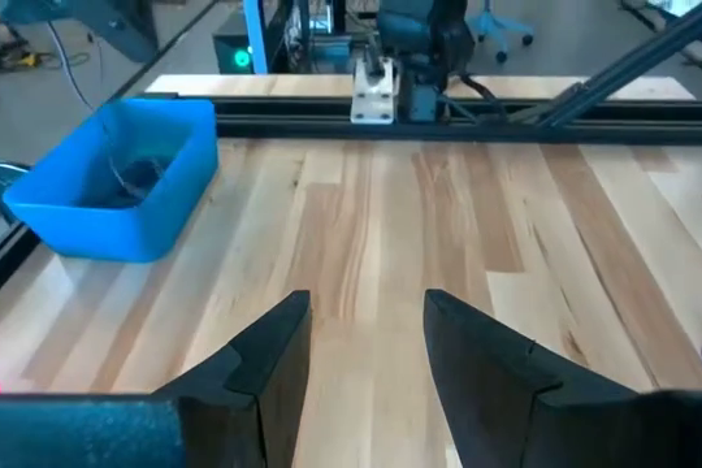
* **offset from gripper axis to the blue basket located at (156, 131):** left: 21 centimeters, up: 1 centimeter
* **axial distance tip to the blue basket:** 39 centimeters
